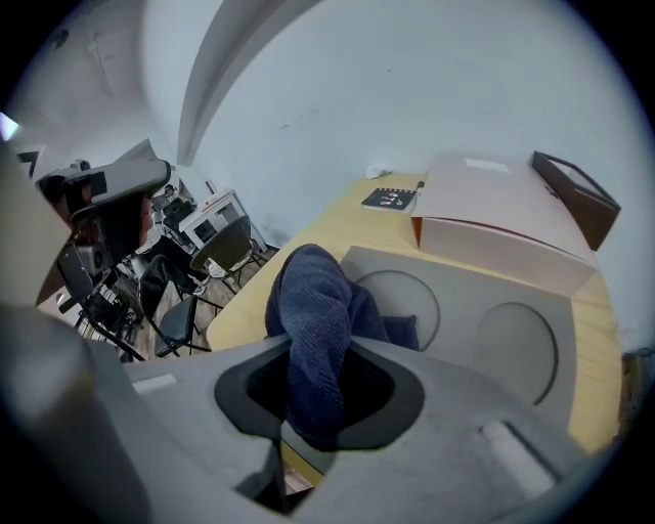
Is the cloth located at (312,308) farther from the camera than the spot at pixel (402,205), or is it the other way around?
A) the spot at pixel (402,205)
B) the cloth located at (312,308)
A
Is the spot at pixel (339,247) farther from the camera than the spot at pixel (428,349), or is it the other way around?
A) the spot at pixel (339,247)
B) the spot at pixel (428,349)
A
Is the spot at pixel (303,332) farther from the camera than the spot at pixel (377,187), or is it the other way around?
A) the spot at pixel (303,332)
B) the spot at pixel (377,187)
B
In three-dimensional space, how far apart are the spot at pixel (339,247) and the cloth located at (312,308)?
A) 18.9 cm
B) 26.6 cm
A
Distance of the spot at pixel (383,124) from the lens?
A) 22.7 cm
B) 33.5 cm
B
